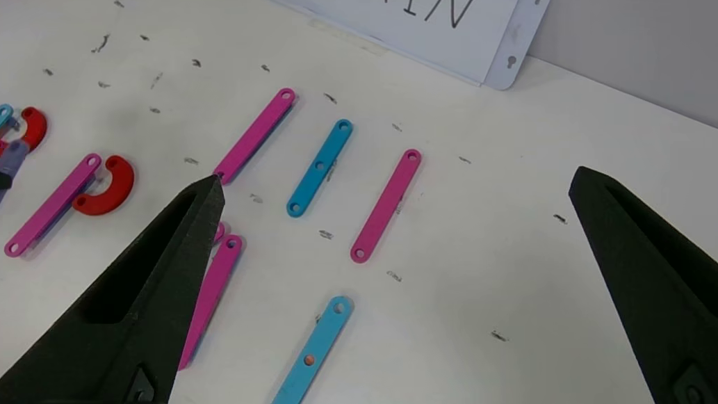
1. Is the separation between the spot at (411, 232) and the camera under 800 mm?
yep
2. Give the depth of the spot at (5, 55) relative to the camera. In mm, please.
564 mm
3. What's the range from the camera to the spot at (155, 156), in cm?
48.9 cm
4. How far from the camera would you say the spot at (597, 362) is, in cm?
37.5 cm
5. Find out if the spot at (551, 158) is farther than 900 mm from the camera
nope
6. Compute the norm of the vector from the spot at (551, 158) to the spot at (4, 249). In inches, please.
21.8 in
